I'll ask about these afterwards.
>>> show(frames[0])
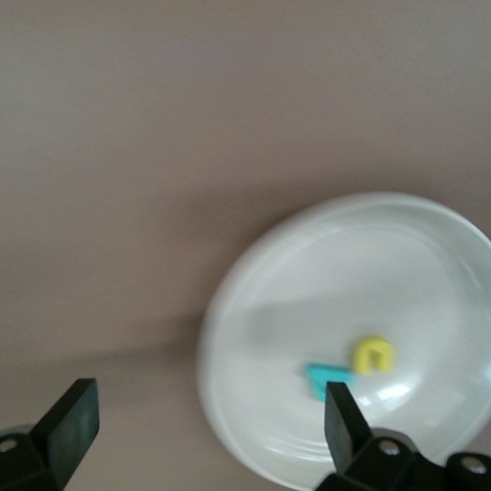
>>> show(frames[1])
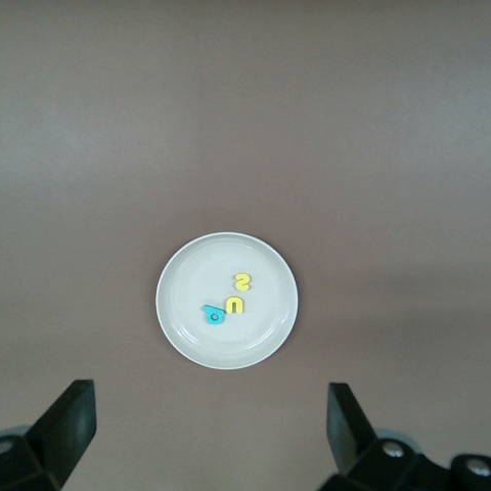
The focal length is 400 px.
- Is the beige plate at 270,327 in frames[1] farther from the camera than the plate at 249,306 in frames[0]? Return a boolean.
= True
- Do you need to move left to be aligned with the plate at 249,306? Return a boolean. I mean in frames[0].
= False
